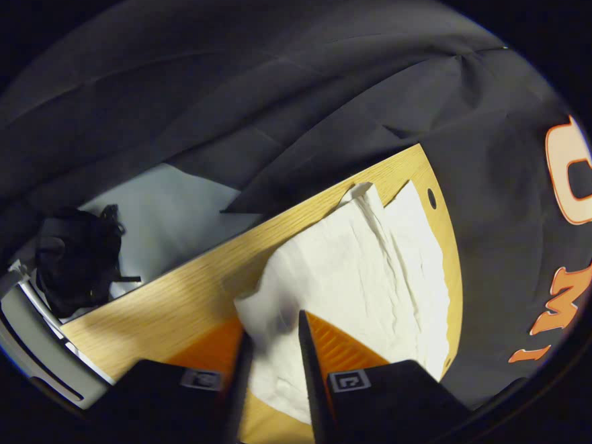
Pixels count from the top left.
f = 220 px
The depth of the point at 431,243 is 0.368 m.
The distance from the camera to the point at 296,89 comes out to 0.423 m.
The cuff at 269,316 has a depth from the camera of 0.142 m.
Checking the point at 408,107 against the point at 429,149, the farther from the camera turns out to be the point at 429,149.
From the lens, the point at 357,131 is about 0.489 m away.
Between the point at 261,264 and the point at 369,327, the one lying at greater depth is the point at 369,327.
